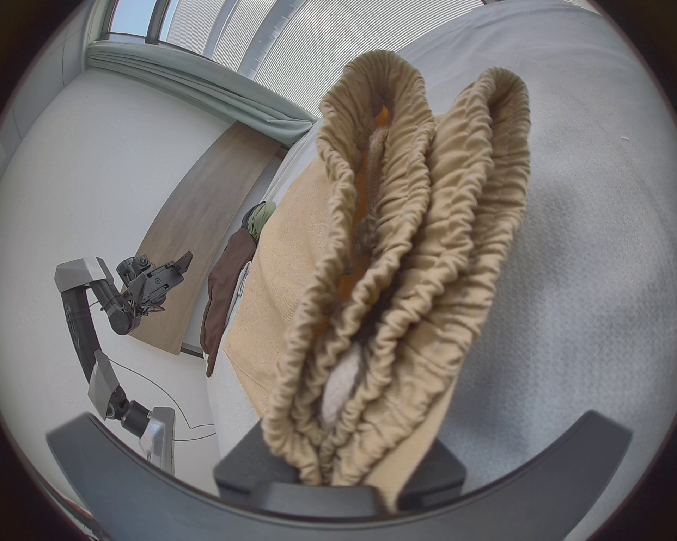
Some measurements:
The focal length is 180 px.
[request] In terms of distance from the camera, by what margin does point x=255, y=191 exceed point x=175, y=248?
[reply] Approximately 308 mm.
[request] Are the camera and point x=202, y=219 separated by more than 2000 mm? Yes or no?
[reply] No
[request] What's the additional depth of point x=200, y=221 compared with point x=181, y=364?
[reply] I'd say 148 mm.
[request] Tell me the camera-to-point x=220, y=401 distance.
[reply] Looks like 239 mm.
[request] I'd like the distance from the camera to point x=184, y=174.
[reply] Its depth is about 802 mm.
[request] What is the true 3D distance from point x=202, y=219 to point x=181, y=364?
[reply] I'd say 765 mm.
